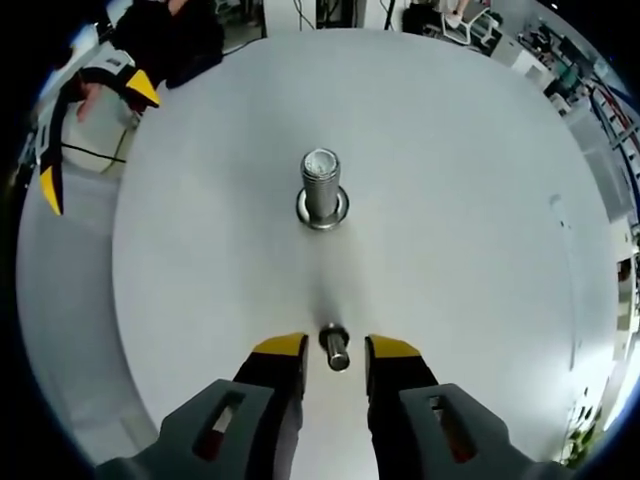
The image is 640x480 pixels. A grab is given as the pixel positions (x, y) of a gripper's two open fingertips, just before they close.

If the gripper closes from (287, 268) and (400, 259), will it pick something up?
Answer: No

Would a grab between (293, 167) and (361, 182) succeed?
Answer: Yes

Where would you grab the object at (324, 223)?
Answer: [[287, 193], [355, 190]]

